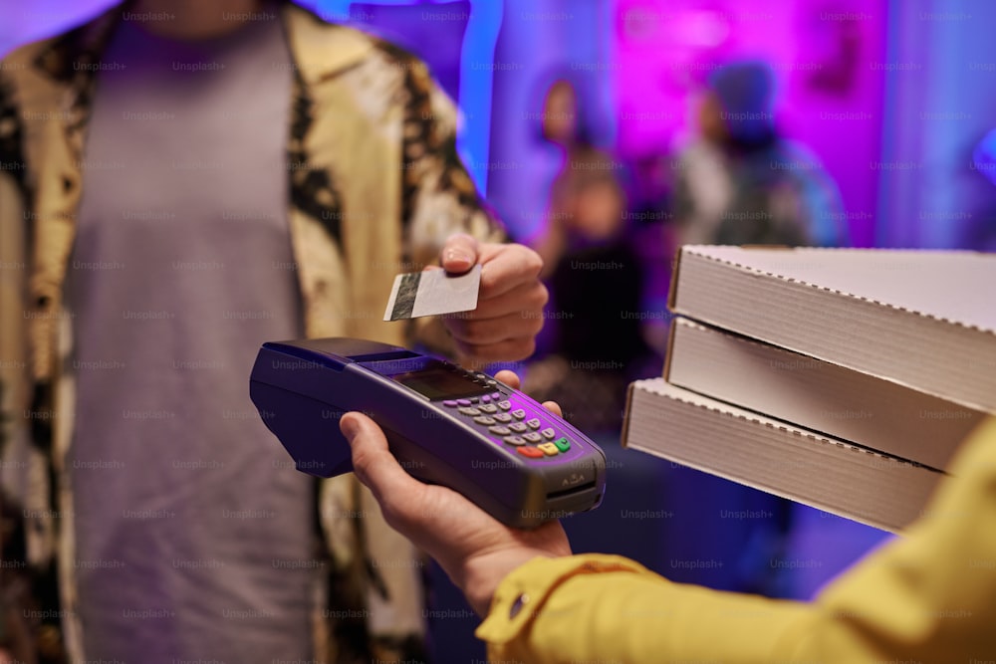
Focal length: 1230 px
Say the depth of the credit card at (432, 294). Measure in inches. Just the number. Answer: 32.6
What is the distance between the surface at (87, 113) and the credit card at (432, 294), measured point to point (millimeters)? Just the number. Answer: 517
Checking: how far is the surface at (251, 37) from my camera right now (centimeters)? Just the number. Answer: 119.7
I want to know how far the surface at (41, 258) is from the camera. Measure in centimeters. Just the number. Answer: 113.2
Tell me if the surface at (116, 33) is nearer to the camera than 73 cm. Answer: no
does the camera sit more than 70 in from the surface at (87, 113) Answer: no
